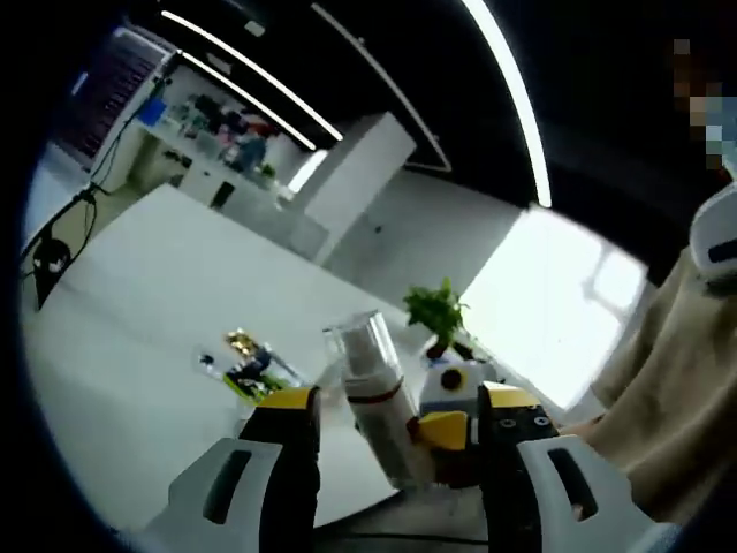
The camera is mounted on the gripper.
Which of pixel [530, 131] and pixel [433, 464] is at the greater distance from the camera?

pixel [530, 131]

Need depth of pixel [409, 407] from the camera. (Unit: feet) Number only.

0.4

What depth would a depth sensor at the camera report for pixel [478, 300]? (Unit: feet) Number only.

8.4

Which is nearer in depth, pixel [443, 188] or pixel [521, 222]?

pixel [521, 222]

